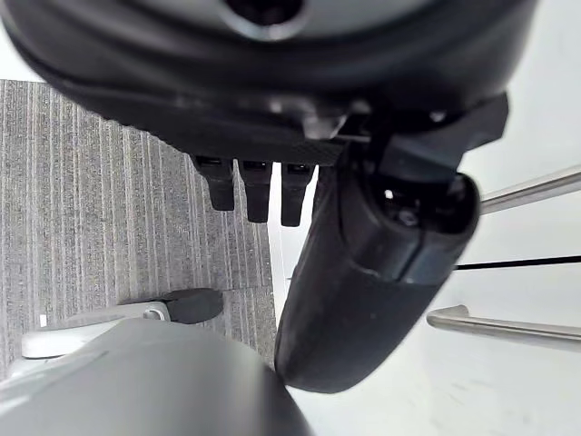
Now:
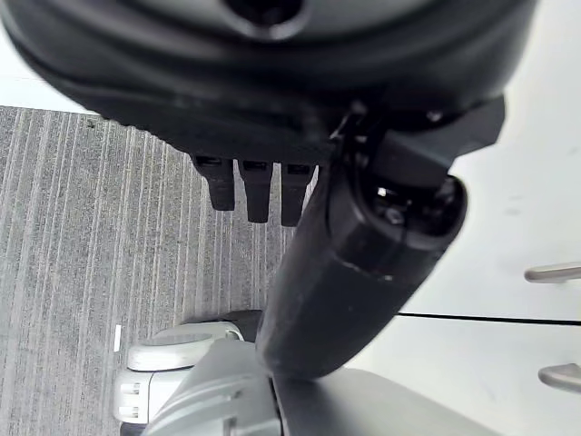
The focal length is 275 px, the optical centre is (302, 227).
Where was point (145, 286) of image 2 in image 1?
[69, 271]
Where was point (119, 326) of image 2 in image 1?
[44, 316]
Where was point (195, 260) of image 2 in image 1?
[124, 239]
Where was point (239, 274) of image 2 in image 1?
[177, 251]
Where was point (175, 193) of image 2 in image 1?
[93, 166]
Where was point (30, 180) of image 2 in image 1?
out of view
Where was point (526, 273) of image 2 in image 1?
hidden
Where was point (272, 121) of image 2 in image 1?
on the gripper
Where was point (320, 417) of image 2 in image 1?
moved
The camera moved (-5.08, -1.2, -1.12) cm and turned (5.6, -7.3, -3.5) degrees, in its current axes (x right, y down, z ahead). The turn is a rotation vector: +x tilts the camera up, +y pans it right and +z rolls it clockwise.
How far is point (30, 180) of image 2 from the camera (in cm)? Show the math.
In image 1: out of view, so can't triangulate
Depth ≈ 56.0 cm
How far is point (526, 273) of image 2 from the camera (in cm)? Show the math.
In image 1: hidden, so can't triangulate
Depth ≈ 18.1 cm
